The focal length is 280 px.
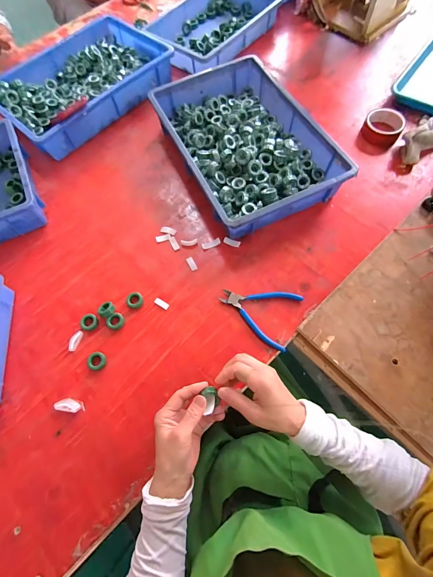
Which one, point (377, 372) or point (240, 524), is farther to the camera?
point (377, 372)

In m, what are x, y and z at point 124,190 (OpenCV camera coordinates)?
(-0.215, -0.228, 0.652)

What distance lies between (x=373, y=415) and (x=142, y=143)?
769 mm

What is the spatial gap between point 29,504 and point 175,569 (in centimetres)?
24.5

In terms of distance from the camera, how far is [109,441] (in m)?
0.448

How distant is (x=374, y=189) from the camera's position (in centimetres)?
62.7

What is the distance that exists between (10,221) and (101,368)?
0.359m

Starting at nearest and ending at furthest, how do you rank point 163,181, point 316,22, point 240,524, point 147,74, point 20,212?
point 240,524 < point 20,212 < point 163,181 < point 147,74 < point 316,22

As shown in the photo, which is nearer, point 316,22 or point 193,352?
point 193,352

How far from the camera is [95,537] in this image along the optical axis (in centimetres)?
40.8

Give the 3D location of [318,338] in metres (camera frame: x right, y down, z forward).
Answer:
(0.178, 0.087, 0.490)

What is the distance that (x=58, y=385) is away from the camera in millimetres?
487

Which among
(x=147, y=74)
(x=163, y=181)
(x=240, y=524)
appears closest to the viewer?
(x=240, y=524)

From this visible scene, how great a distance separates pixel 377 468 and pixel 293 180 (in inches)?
19.96

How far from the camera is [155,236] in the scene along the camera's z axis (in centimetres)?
59.6

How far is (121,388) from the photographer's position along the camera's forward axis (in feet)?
1.570

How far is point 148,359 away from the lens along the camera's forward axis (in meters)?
0.497

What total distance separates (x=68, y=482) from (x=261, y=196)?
1.971ft

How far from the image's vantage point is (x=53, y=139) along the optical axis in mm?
656

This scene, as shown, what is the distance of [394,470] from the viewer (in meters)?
0.362

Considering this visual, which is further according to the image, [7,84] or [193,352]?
[7,84]

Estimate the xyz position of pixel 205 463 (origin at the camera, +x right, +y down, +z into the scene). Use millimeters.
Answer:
(-20, 315, 505)

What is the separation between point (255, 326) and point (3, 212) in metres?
0.536
